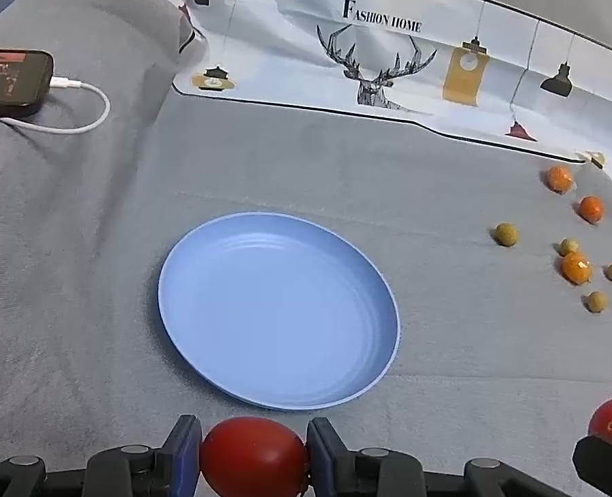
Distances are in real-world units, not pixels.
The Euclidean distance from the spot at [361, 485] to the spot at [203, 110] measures 58.9cm.
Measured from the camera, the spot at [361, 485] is 9.6cm away.
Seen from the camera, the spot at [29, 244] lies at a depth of 28.7cm.
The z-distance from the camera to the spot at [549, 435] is 40.9cm.
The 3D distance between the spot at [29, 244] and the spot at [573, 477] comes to 47.7cm.
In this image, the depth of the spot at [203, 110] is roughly 62.2cm.
